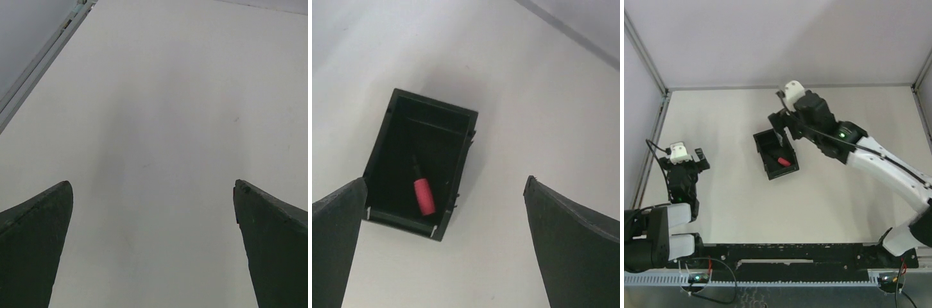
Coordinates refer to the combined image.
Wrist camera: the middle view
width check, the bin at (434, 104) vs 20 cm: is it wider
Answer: No.
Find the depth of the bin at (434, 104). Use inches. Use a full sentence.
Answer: Looking through the camera, the bin at (434, 104) is about 14.7 in away.
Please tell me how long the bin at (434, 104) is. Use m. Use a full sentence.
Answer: The overall length of the bin at (434, 104) works out to 0.181 m.
